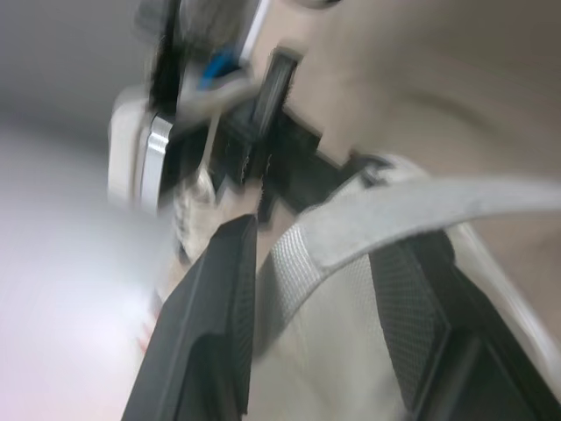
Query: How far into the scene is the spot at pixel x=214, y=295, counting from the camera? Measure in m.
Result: 0.062 m.
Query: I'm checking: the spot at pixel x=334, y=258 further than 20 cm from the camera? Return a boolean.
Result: False
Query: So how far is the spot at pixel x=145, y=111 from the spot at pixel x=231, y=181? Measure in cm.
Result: 6.0 cm.
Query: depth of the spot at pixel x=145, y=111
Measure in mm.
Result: 142 mm.
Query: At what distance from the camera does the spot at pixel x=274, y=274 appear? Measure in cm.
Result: 7.8 cm.
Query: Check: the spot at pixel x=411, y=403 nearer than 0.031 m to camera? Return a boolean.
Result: False
